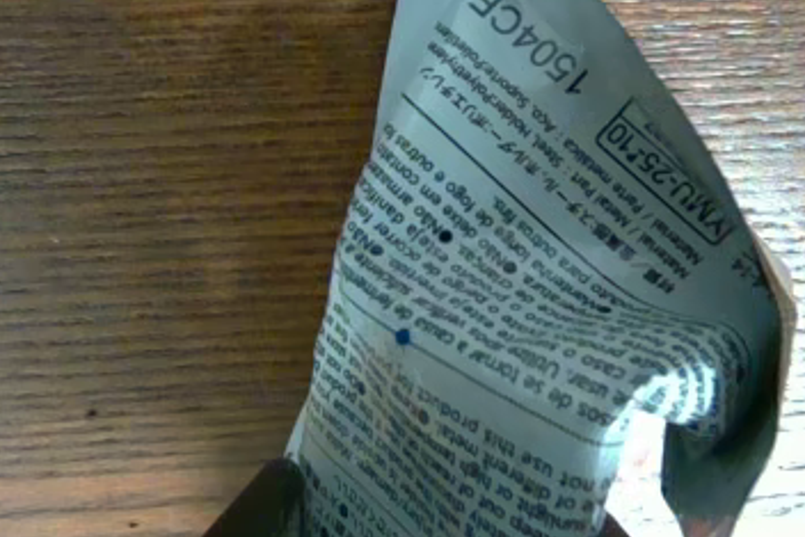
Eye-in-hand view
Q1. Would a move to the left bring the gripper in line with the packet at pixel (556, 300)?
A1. No.

